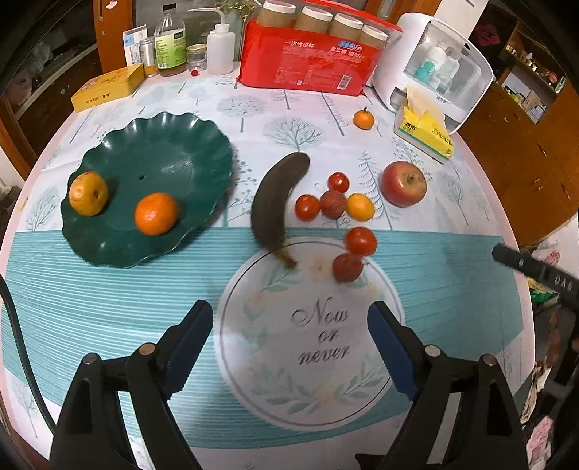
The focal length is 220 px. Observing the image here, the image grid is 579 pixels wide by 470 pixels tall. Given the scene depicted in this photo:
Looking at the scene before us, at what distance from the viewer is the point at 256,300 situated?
20.6cm

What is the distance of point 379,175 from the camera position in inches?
12.66

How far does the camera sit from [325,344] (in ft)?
0.65

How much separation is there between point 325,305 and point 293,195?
13.4 cm

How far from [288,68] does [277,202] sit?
312mm

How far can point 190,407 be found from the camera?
14.5cm

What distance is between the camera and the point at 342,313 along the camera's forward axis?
0.21 meters

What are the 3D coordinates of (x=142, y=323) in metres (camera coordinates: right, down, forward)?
(-0.142, 0.084, 0.170)

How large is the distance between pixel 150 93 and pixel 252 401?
0.56 metres

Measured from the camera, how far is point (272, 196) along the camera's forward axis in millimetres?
227

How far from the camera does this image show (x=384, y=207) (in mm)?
293

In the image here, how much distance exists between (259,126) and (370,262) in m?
0.26

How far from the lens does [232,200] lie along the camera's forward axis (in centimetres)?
25.0

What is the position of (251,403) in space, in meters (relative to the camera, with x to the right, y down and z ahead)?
(-0.034, 0.152, 0.159)

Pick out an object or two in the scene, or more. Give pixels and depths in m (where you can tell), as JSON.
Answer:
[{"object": "tablecloth", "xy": [107, 307], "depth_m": 0.166}, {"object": "yellowish round fruit", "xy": [88, 193]}, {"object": "yellow tin", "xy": [108, 87]}, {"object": "small tangerine", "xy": [364, 118], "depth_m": 0.355}, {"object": "green scalloped plate", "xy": [172, 151], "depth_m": 0.262}, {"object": "bottles", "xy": [170, 41]}]

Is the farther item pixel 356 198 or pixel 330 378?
pixel 356 198

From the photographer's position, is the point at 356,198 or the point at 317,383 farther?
the point at 356,198

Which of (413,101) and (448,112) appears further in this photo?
(448,112)
